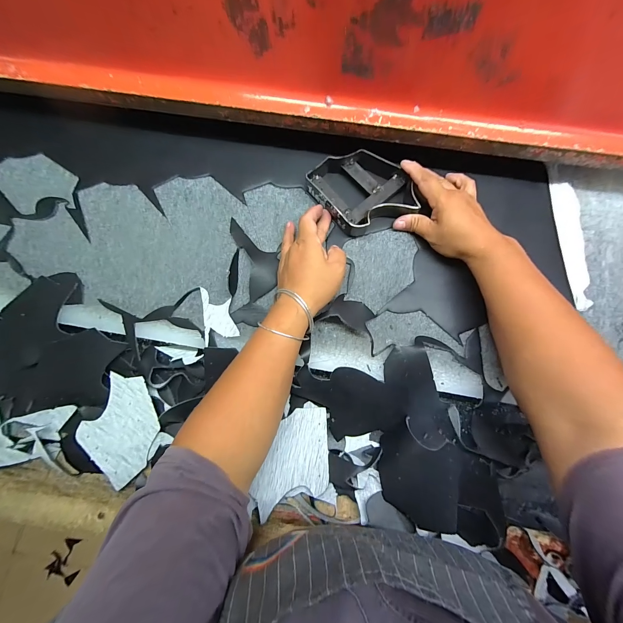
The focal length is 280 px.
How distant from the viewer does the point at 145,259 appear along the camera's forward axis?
0.386 metres

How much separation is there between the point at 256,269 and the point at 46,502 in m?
0.363

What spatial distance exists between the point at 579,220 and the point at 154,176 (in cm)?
61.3

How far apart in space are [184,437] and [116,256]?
0.897 ft

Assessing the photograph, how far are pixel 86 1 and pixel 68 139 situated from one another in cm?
17.5

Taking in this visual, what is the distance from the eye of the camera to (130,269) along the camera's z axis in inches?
15.11

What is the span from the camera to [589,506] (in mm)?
203

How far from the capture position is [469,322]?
1.222 ft

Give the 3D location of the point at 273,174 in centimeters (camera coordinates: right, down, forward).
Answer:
(-5.6, -20.2, 41.0)

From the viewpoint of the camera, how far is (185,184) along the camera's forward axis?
40.4cm

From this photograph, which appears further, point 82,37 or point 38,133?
point 38,133

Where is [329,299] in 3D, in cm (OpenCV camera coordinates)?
(2.1, -1.4, 33.1)

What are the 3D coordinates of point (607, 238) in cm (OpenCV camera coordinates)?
(41.5, -10.3, 38.8)

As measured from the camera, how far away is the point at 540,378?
27.3cm

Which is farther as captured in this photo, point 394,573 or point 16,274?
point 16,274

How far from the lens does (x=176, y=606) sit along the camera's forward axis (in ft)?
0.561

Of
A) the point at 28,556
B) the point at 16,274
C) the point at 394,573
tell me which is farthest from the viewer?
the point at 28,556

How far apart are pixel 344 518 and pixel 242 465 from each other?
6.72 inches

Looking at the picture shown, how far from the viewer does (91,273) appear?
382 millimetres

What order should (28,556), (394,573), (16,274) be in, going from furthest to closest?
(28,556), (16,274), (394,573)

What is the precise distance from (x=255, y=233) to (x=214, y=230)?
0.057 metres

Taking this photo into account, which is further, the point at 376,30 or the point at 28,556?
the point at 28,556

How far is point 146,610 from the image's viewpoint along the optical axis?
0.160m
